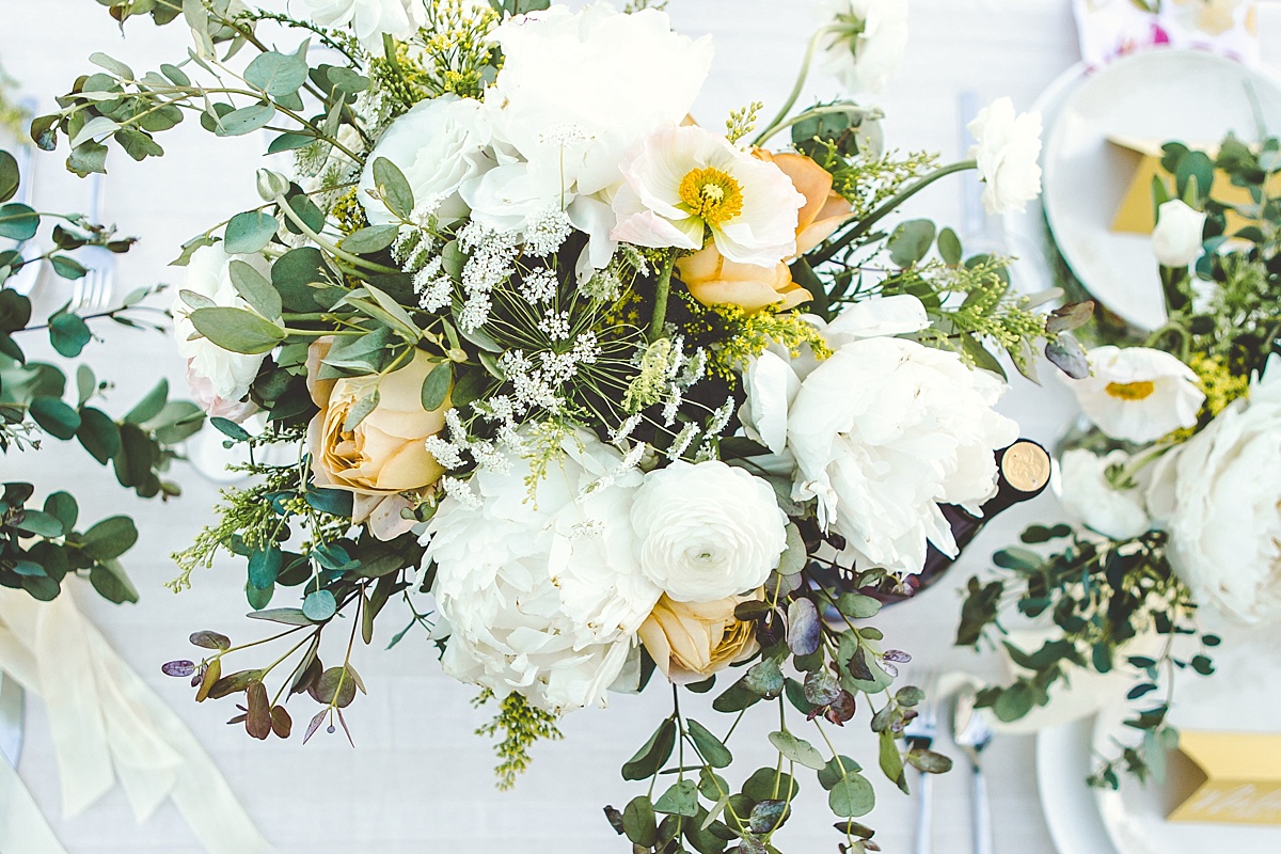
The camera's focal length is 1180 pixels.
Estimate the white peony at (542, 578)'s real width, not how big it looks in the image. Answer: 0.138 m
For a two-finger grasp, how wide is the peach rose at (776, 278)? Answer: 0.093 m
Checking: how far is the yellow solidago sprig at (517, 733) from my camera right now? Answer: 0.742 m
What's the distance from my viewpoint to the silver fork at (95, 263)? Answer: 0.943 m
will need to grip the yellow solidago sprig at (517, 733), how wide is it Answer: 0.054 m
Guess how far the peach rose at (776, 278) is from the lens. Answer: 0.616 m
